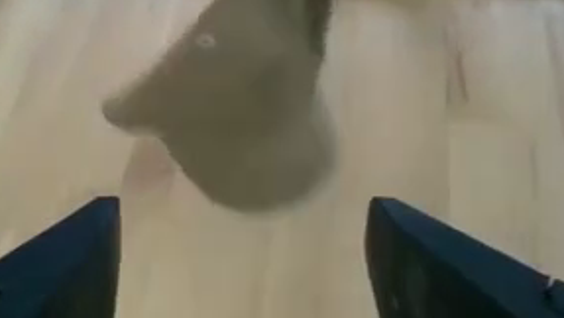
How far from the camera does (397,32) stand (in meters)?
0.666

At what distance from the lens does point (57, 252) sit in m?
0.080

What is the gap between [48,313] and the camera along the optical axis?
66mm

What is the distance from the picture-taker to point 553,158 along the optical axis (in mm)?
578

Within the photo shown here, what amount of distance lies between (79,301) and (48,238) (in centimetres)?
1.2

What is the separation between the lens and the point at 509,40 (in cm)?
65.6

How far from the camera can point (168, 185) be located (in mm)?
571

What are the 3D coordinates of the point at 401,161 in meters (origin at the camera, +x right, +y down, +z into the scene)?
(0.102, 0.002, 0.579)

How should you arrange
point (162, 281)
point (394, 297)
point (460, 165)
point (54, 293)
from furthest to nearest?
point (460, 165)
point (162, 281)
point (394, 297)
point (54, 293)

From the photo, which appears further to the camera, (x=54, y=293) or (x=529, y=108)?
(x=529, y=108)

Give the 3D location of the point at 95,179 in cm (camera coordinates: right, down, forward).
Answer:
(-17.4, 2.0, 57.6)

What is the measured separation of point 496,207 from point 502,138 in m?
0.072

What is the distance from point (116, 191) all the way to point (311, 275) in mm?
189

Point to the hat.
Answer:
(242, 85)

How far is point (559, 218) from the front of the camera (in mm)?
546

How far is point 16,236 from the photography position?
544 millimetres

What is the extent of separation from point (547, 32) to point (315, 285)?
0.353m

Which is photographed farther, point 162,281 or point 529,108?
point 529,108
